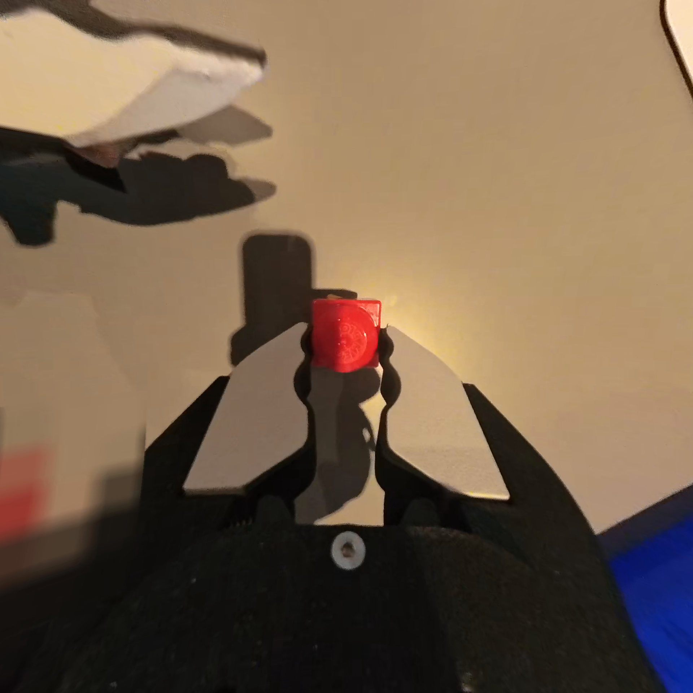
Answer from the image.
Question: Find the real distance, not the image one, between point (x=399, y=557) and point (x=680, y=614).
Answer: 287 mm

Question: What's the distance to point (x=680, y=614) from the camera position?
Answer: 189 mm

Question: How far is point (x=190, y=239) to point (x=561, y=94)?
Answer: 277 mm

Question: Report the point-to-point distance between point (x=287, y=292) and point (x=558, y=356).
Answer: 210 mm

